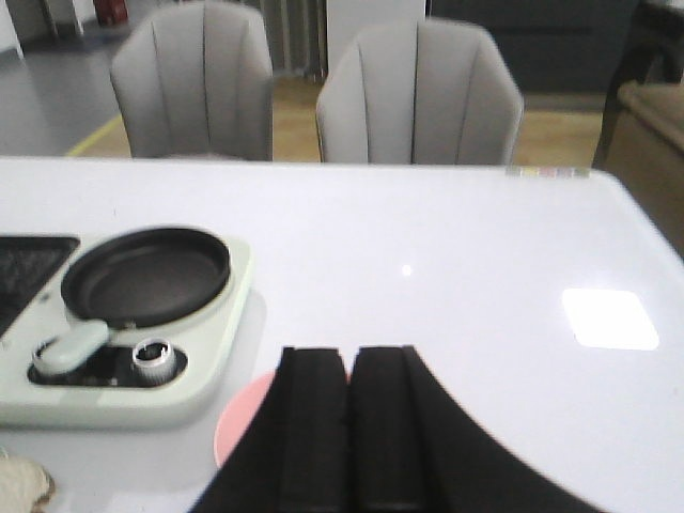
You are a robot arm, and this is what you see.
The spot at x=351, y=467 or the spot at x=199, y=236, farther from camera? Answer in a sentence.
My answer is the spot at x=199, y=236.
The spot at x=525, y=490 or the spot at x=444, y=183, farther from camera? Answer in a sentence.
My answer is the spot at x=444, y=183.
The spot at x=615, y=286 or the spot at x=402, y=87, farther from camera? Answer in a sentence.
My answer is the spot at x=402, y=87.
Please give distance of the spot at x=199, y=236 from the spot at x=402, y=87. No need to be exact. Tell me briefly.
Looks like 85 centimeters.
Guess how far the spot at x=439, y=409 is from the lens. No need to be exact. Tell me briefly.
Depth: 9 centimeters.
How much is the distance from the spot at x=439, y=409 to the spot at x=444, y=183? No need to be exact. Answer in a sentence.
The distance is about 79 centimeters.
